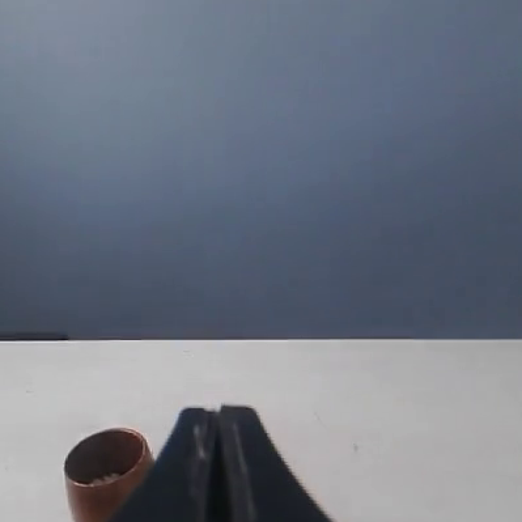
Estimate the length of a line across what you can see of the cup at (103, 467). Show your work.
Physical span ≈ 7.6 cm
Opposite edges: (70, 508), (135, 431)
Apparent span = √((135 − 70)² + (508 − 431)²) = 101 px
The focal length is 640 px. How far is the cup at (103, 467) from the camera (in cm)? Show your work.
Depth = focal length × physical span / apparent span = 640 × 7.6 / 101 = 48.2 cm
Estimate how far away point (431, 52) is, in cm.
79.0
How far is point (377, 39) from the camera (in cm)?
79.4
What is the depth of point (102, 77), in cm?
88.2
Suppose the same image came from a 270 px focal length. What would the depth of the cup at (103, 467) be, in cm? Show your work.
Depth = focal length × physical span / apparent span = 270 × 7.6 / 101 = 20.3 cm
